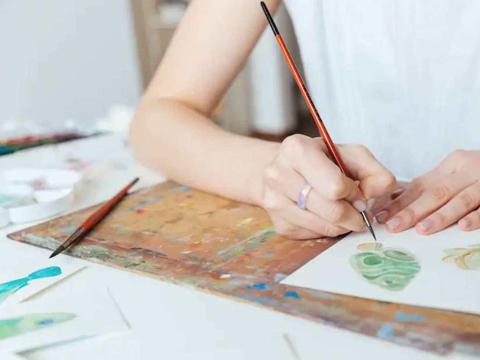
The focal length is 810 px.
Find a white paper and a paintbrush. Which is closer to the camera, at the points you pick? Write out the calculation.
White paper: at (434, 269), depth ≈ 66.5 cm
Paintbrush: at (93, 219), depth ≈ 77.5 cm
Depths: 66.5 < 77.5
Closer to the camera: white paper
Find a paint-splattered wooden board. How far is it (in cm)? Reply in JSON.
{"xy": [261, 259], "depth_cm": 69.5}
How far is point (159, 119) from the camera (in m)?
0.958
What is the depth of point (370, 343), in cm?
57.6
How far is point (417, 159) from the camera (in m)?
1.090
